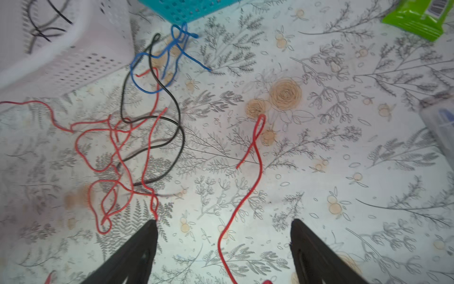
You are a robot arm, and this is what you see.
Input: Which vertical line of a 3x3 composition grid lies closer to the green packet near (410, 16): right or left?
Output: right
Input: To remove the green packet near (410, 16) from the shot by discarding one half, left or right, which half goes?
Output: right
